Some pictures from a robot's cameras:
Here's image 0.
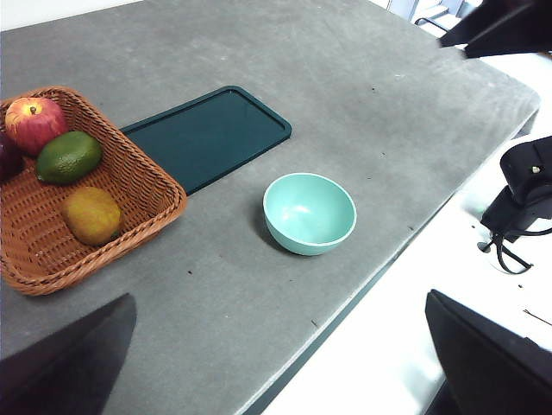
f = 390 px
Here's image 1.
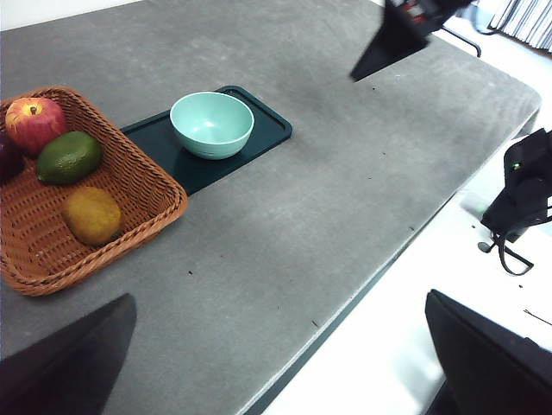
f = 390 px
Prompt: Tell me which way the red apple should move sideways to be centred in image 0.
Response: right

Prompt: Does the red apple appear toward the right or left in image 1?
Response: left

